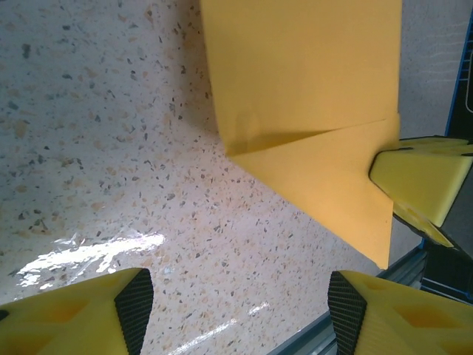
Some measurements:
The distance from the gripper fingertips to the paper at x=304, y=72 is what? (in cm) A rough figure will do. Digits only.
=> 9
